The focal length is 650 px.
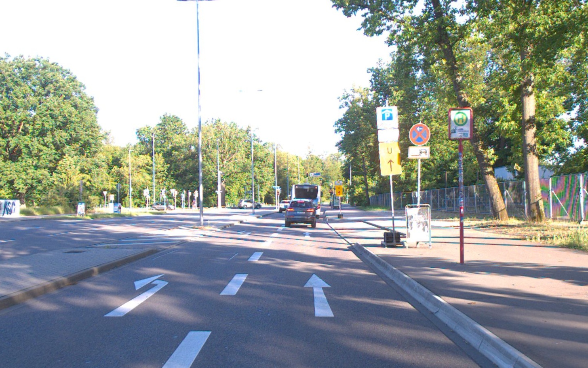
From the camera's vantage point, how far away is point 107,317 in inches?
320

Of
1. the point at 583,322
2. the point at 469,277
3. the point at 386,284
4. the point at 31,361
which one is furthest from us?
the point at 386,284

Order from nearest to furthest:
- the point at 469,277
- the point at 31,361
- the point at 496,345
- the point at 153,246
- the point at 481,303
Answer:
the point at 31,361 → the point at 496,345 → the point at 481,303 → the point at 469,277 → the point at 153,246

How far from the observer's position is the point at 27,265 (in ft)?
42.5

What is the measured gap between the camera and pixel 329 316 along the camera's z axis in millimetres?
8266

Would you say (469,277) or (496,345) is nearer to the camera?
(496,345)

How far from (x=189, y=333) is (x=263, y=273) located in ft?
19.6

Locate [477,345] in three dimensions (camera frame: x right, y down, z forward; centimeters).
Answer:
(190, 159, 671)

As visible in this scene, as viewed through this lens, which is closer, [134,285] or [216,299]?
[216,299]

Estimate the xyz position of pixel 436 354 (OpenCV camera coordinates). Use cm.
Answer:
(140, 159, 635)

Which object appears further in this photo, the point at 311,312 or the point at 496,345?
the point at 311,312

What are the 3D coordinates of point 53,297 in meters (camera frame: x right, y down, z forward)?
(-3.65, 1.64, 9.96)

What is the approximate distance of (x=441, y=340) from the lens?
698cm

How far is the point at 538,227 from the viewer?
76.6 ft

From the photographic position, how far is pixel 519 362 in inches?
226

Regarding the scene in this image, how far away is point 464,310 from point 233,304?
3.24 meters

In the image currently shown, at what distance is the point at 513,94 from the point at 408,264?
15301 millimetres

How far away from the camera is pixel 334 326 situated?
25.0 feet

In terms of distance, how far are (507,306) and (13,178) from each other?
8112 cm

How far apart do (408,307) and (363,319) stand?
1.21 m

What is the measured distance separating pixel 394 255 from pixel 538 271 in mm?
4410

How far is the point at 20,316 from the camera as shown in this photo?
820 cm

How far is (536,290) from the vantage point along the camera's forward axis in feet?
30.3
